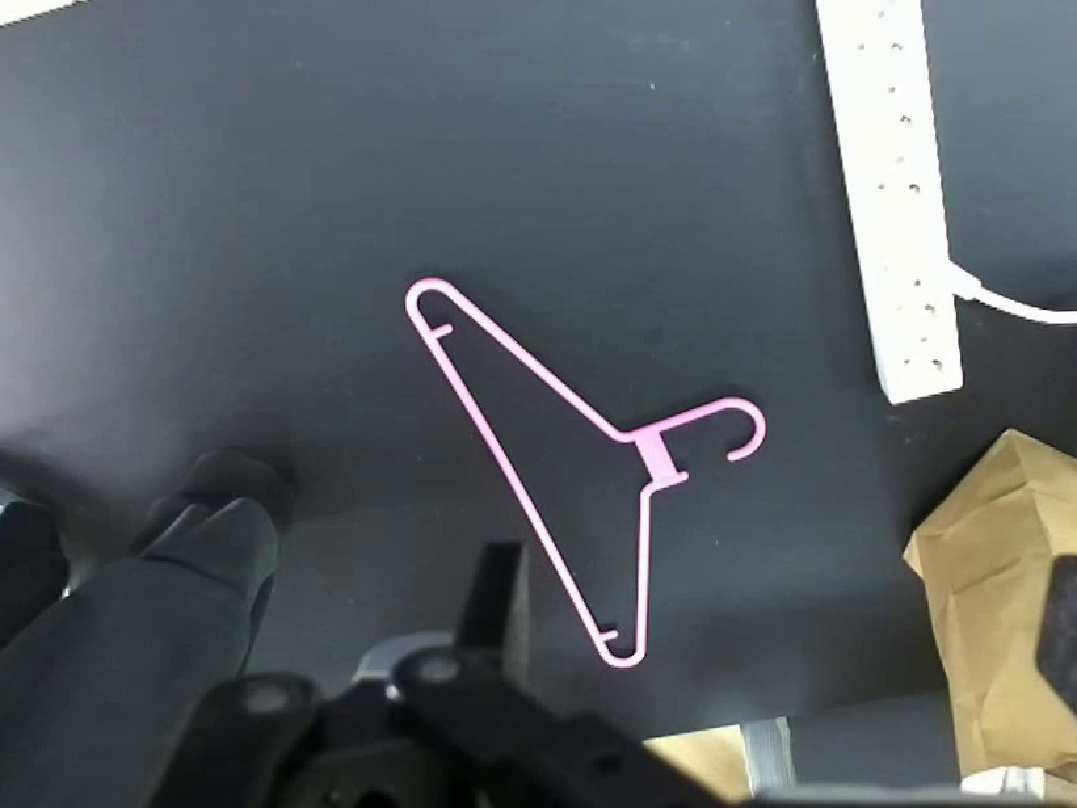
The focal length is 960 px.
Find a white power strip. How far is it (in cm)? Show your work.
Location: (900, 211)
Endpoints: (848, 203), (940, 188)
Span in pixels = sqrt((940 - 848)^2 + (203 - 188)^2) = 93 px
Actual span: about 5.6 cm
Depth = focal length * actual span / span in pixels = 960 * 5.6 / 93 = 57.8 cm
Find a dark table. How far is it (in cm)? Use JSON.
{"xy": [224, 264], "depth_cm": 65.6}
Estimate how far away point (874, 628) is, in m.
0.84
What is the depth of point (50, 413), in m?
0.72
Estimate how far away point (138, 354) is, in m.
0.69
